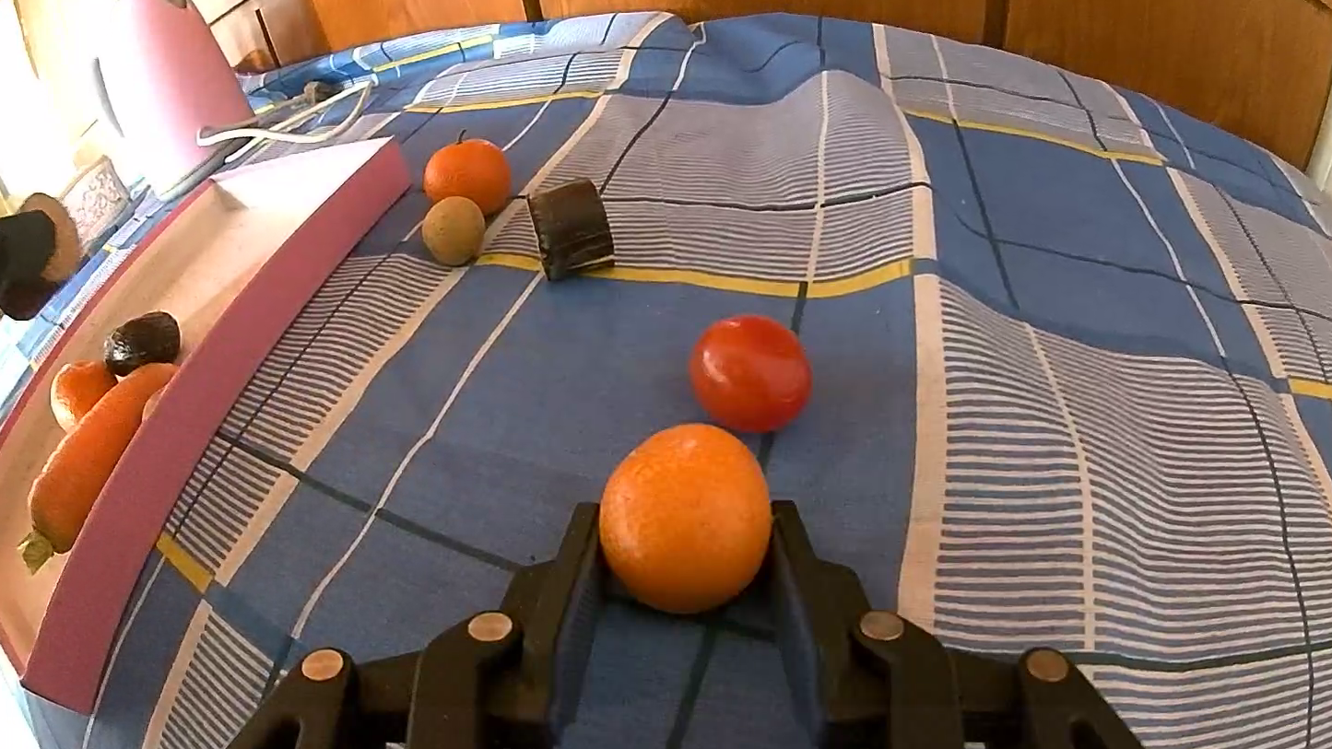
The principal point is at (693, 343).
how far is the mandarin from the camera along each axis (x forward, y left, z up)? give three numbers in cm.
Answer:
(21.2, 8.8, 7.9)
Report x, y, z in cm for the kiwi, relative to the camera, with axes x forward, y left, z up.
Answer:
(19.9, 8.7, 5.3)
